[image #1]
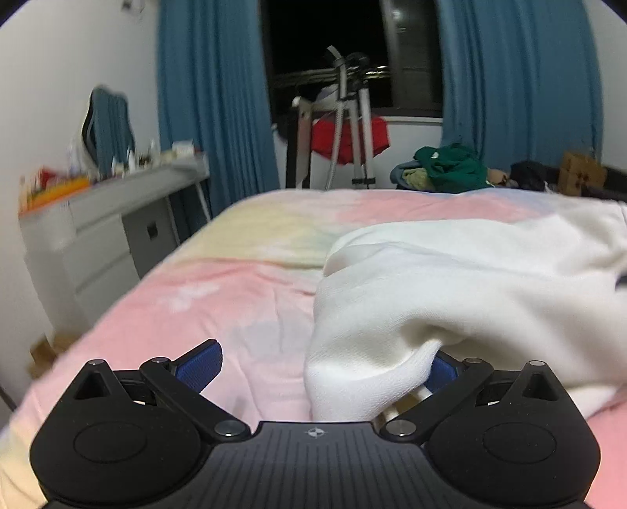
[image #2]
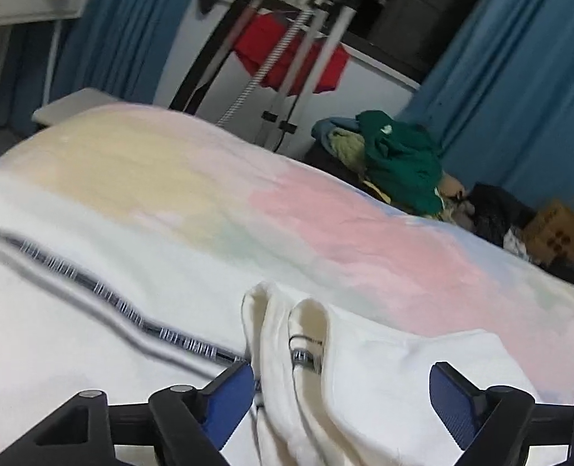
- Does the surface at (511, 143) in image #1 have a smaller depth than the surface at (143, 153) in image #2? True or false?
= False
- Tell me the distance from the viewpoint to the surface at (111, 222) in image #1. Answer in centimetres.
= 105.4
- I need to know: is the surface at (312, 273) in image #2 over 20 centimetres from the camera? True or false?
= True
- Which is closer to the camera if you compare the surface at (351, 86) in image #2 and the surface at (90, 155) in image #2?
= surface at (90, 155) in image #2
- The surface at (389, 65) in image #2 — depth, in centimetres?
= 179.5
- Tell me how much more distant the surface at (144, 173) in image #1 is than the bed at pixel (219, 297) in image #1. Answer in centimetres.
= 90.6
